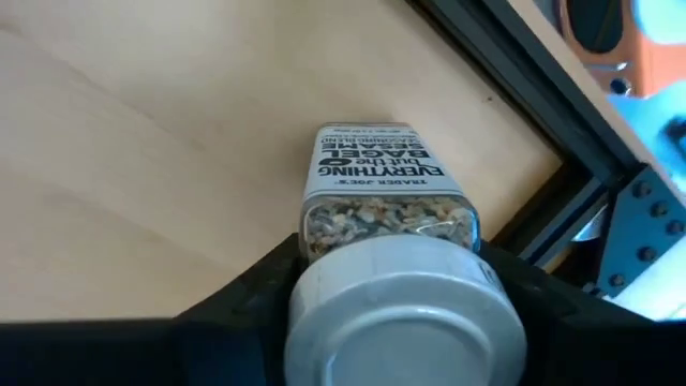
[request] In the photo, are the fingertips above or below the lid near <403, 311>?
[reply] Above.
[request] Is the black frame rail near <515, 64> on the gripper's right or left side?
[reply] right
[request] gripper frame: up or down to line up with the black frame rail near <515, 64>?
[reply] up
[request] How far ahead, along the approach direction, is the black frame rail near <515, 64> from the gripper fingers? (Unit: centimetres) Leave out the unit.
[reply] 5.5
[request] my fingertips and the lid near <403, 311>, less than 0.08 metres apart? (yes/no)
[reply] Yes.
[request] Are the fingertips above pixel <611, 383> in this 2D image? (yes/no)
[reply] Yes.
